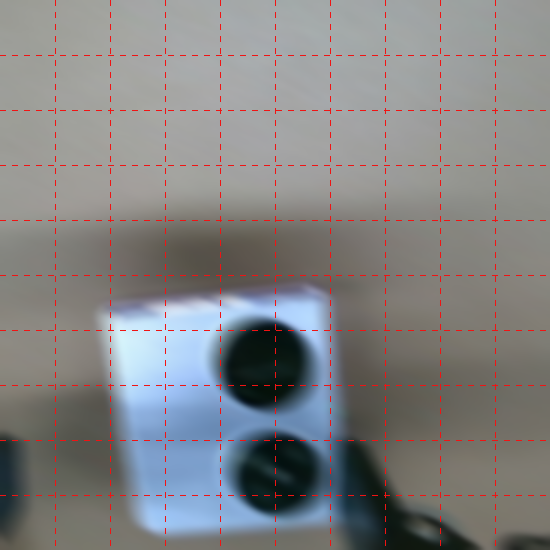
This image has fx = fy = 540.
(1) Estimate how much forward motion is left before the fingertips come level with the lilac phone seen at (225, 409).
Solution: 1.8 centimetres.
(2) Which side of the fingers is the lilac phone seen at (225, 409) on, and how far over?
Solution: Right: 1.5 centimetres.
